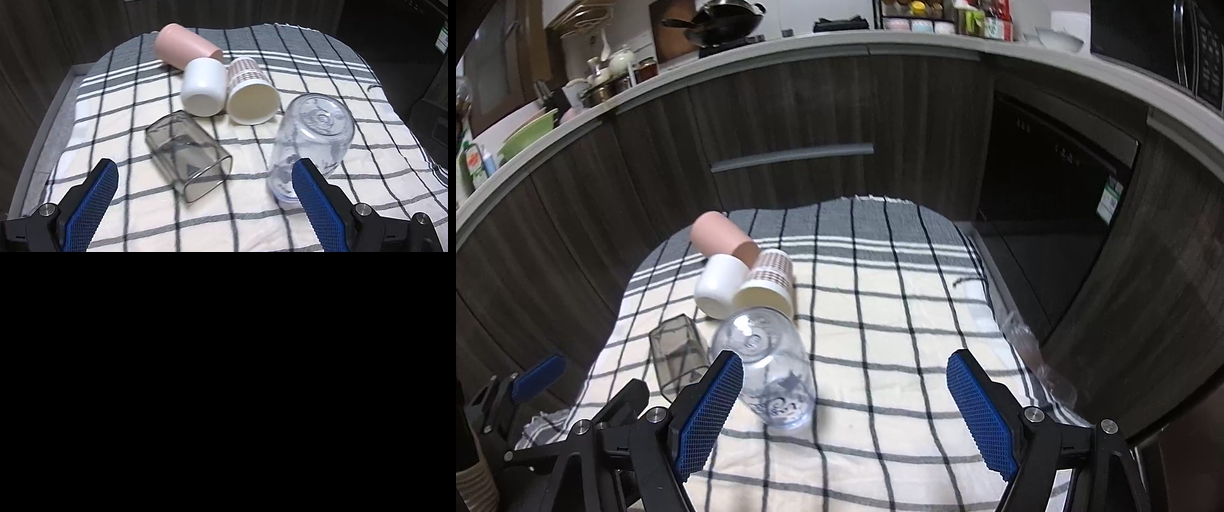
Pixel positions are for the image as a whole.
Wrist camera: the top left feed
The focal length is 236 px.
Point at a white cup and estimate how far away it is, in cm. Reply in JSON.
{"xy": [203, 87], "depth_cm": 31.4}
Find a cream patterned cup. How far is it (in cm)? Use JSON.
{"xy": [252, 95], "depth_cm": 30.6}
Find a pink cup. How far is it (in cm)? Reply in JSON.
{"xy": [186, 47], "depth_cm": 38.3}
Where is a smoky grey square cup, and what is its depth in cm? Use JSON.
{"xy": [188, 156], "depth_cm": 23.9}
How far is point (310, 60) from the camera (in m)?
0.441
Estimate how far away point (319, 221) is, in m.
0.075
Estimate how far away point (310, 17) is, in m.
1.000
